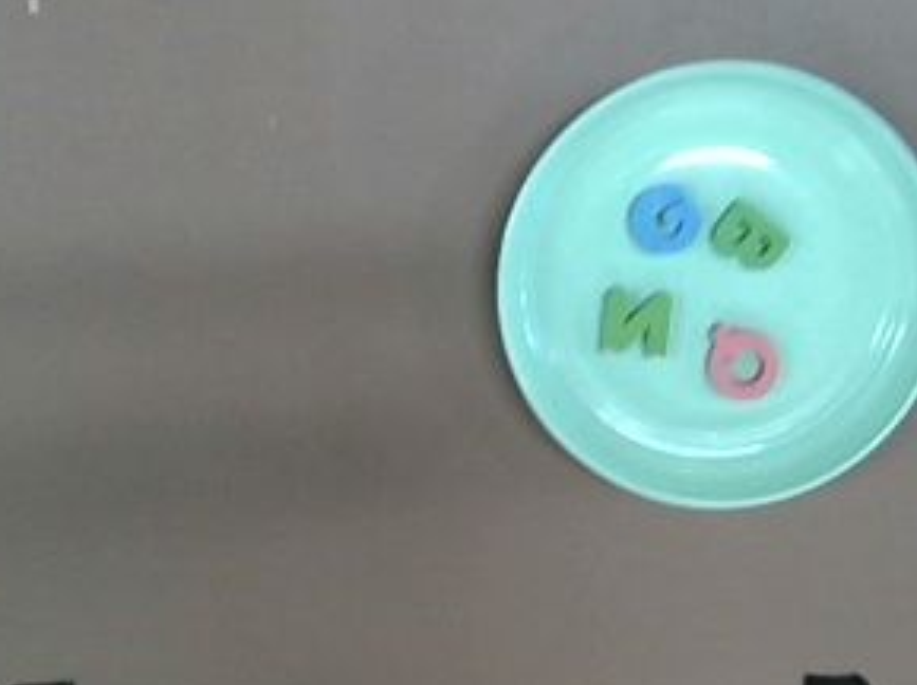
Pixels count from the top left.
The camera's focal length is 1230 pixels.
Query: Am I right that the pale green round plate seen at (721, 248) is wider than 0.41 metres?
Result: no
Query: Checking: how far is the pale green round plate seen at (721, 248) from my camera right now?
Result: ~0.557 metres
